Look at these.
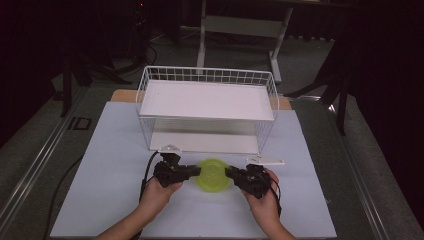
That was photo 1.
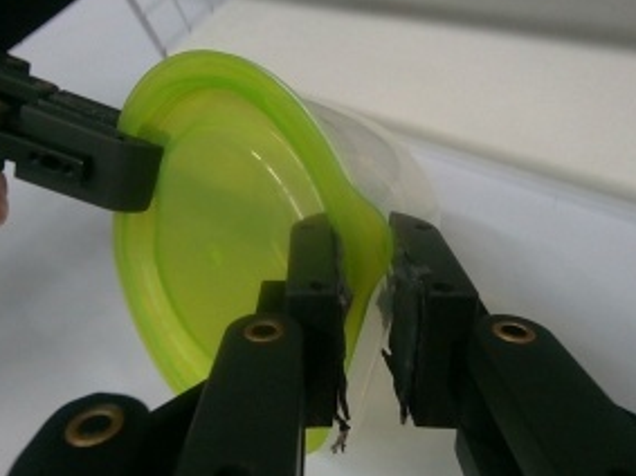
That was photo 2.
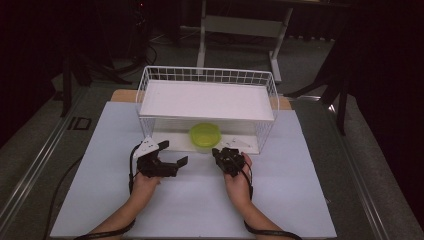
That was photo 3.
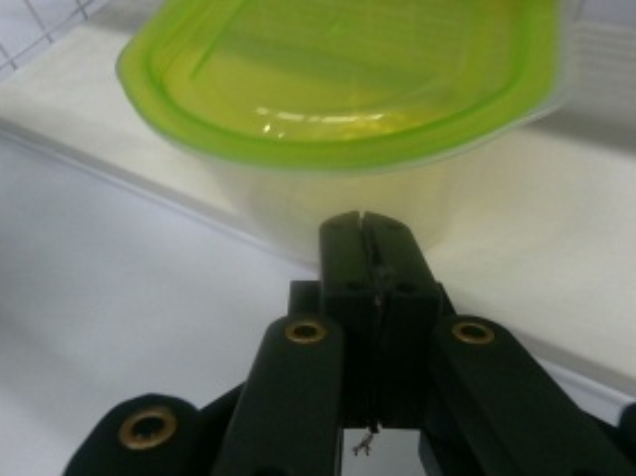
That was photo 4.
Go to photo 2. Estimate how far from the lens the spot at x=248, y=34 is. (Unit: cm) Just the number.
32.6
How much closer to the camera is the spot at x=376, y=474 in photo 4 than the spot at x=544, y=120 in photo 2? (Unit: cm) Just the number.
9.0
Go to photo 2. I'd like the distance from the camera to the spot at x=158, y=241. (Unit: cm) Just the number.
16.4
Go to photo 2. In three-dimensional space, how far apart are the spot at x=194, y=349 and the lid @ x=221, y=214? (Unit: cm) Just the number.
5.4
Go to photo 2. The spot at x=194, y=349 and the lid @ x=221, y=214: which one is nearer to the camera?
lid @ x=221, y=214
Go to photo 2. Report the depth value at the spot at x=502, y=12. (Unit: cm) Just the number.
26.6
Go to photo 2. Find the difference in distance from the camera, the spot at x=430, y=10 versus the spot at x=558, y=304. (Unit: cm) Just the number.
10.2
